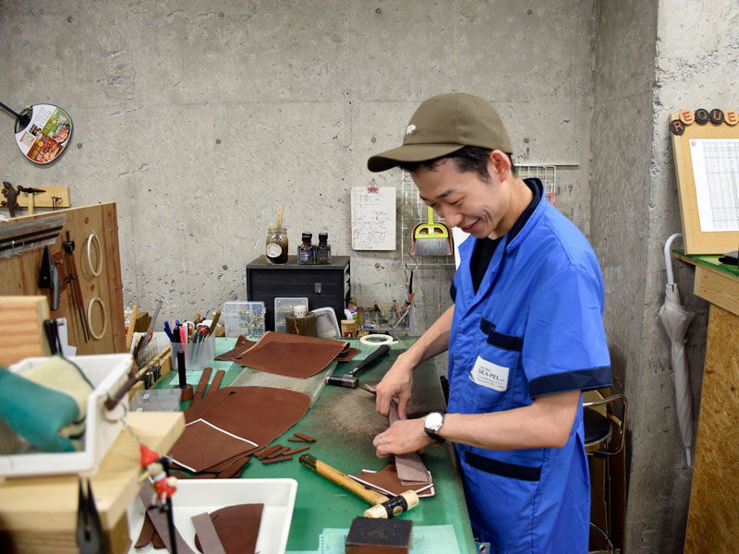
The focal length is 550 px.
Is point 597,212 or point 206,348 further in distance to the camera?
point 597,212

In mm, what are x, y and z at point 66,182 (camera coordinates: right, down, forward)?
(-1693, -528, 3070)

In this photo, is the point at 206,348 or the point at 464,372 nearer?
the point at 464,372

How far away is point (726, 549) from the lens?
1.97 m

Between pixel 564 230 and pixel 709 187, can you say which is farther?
pixel 709 187

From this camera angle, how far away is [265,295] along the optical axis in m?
2.65

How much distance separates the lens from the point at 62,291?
1.31 meters

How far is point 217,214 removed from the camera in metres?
3.10

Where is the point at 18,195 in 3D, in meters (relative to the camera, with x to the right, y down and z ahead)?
(-1.90, -0.44, 2.98)

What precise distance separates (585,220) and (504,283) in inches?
74.5

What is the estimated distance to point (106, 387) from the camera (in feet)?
1.94

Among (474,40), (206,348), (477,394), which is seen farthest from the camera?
(474,40)

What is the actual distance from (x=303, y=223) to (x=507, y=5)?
1.59 meters

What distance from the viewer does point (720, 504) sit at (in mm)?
2020

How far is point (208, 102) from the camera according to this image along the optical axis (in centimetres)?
300

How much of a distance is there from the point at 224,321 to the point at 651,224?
2067 mm

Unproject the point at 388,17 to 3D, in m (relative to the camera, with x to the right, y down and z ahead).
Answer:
(0.10, -1.38, 2.91)

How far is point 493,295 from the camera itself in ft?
4.66

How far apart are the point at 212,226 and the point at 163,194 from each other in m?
0.32

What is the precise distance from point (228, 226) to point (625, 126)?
211 centimetres

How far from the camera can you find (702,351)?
2.42 metres

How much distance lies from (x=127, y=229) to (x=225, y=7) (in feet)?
4.34

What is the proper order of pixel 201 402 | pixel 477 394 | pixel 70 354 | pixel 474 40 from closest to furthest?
pixel 70 354, pixel 477 394, pixel 201 402, pixel 474 40
